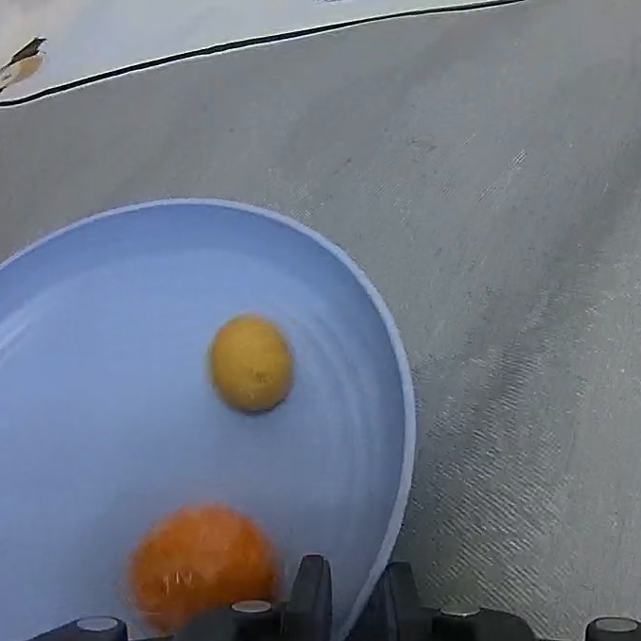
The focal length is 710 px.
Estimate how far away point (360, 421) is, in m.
0.20
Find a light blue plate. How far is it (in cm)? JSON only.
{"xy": [26, 385], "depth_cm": 23.8}
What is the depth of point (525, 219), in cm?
23.5
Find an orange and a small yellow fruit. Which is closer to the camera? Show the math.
Orange: at (201, 568), depth ≈ 15.7 cm
Small yellow fruit: at (252, 363), depth ≈ 20.5 cm
Depths: 15.7 < 20.5
Closer to the camera: orange
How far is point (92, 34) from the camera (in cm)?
38.7
